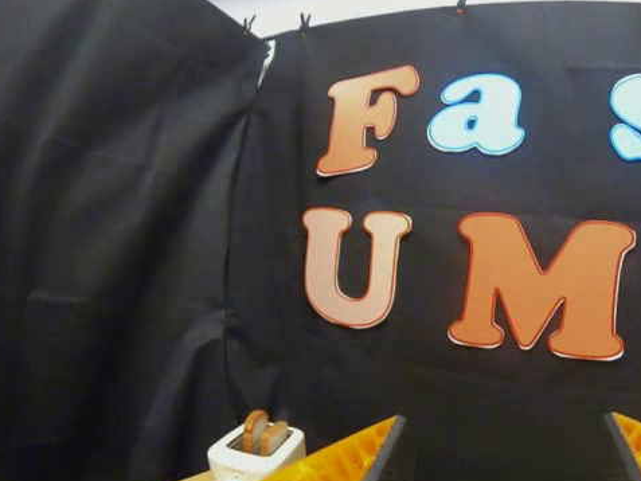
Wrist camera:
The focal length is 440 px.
| depth of the spot at pixel [164, 190] | 1135mm |
| farther from camera (the spot at pixel [230, 164] vs the white toaster at pixel [251, 466]) | The spot at pixel [230, 164] |
| camera depth of the spot at pixel [579, 157] | 739mm |
| distance from the white toaster at pixel [251, 466] to the spot at pixel [579, 157] | 871mm |
| depth to the spot at pixel [608, 270] | 674mm |
| the spot at pixel [280, 141] camera depth | 1239mm |
| distance camera to the spot at pixel [303, 402] | 1105mm |
